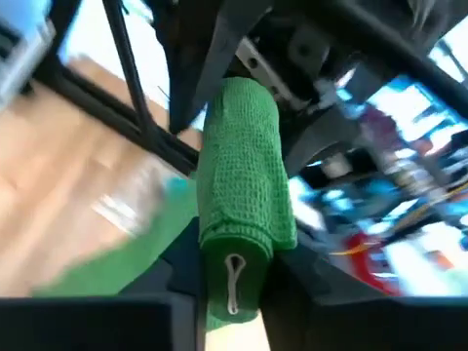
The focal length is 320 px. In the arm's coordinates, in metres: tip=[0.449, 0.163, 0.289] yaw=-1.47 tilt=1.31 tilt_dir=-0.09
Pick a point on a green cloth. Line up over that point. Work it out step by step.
Green cloth: pixel (245, 201)
Where the gripper would land: (232, 230)
Gap right in the picture ≈ -0.013 m (measured parallel to the ground, though from here the point appears right of the landing spot)
Gap up in the picture ≈ -0.012 m (measured parallel to the ground, though from here the point appears above the landing spot)
Picture right, in the arm's axes = (cos(yaw), sin(yaw)) = (cos(-1.47), sin(-1.47)) = (0.101, -0.995)
Picture up, in the arm's axes = (-sin(yaw), cos(yaw)) = (0.995, 0.101)
Move = gap right × picture right + gap up × picture up = -0.013 × (0.101, -0.995) + (-0.012) × (0.995, 0.101) = (-0.013, 0.012) m
Goal = tip + move = (0.449, 0.163) + (-0.013, 0.012) = (0.436, 0.175) m
Distance to move = √((-0.013)² + 0.012²) = 0.018 m
Lined up to begin with (within 0.02 m)? 0.018 < 0.02, so yes
